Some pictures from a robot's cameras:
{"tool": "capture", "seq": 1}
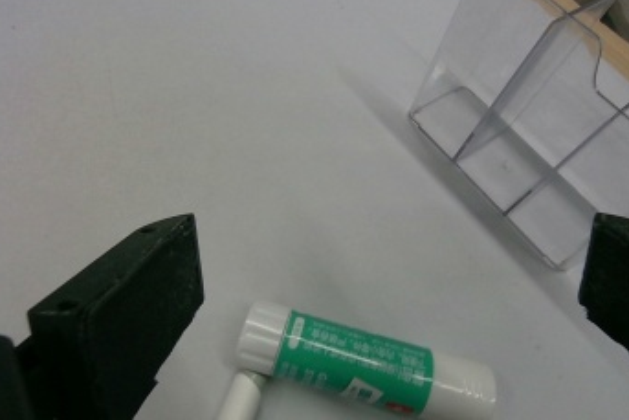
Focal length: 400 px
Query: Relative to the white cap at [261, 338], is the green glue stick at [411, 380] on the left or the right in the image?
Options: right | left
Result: right
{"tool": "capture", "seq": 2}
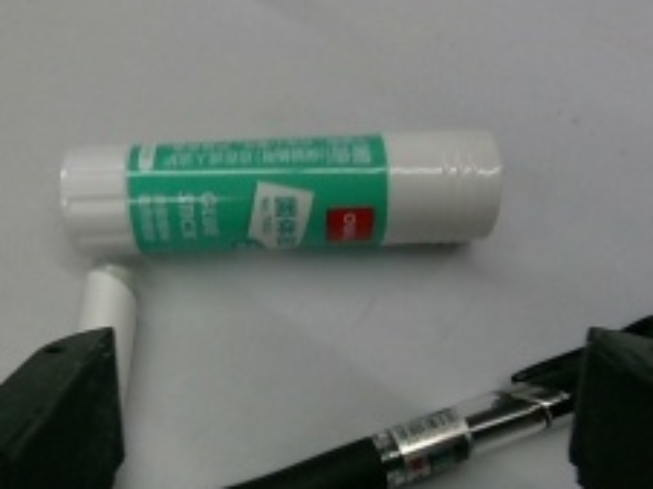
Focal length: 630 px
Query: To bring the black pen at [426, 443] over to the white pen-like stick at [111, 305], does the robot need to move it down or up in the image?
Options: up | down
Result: up
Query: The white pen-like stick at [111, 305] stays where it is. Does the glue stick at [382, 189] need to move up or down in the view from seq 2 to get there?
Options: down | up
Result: down
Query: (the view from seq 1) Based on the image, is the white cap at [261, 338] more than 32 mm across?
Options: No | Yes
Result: No
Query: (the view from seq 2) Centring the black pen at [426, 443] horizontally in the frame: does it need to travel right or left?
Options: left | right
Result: left
